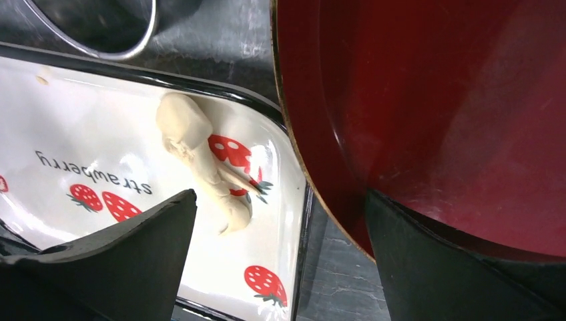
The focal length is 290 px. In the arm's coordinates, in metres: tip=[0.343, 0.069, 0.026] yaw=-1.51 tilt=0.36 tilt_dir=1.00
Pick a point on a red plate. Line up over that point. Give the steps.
Red plate: pixel (421, 81)
Going straight down, the gripper lands at: (288, 174)
Gap right in the picture ≈ 0.054 m
Gap up in the picture ≈ 0.061 m
Picture right, in the arm's axes = (cos(yaw), sin(yaw)) = (cos(-1.51), sin(-1.51)) = (0.061, -0.998)
Picture up, in the arm's axes = (-sin(yaw), cos(yaw)) = (0.998, 0.061)
Move = gap right * picture right + gap up * picture up = 0.054 * (0.061, -0.998) + 0.061 * (0.998, 0.061) = (0.064, -0.050) m
New position = tip + move = (0.343, 0.069) + (0.064, -0.050) = (0.407, 0.019) m
Length of the move = sqrt(0.064^2 + (-0.050)^2) = 0.081 m
Lined up before the move (within 0.02 m)? 0.081 >= 0.02, so no
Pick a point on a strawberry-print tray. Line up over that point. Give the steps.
Strawberry-print tray: pixel (89, 170)
Going straight down, the gripper lands at: (288, 174)
Gap right in the picture ≈ -0.161 m
Gap up in the picture ≈ -0.036 m
Picture right, in the arm's axes = (cos(yaw), sin(yaw)) = (cos(-1.51), sin(-1.51)) = (0.061, -0.998)
Picture up, in the arm's axes = (-sin(yaw), cos(yaw)) = (0.998, 0.061)
Move = gap right * picture right + gap up * picture up = -0.161 * (0.061, -0.998) + (-0.036) * (0.998, 0.061) = (-0.046, 0.158) m
New position = tip + move = (0.343, 0.069) + (-0.046, 0.158) = (0.297, 0.227) m
Length of the move = sqrt((-0.046)^2 + 0.158^2) = 0.165 m
Lined up before the move (within 0.02 m)? 0.165 >= 0.02, so no
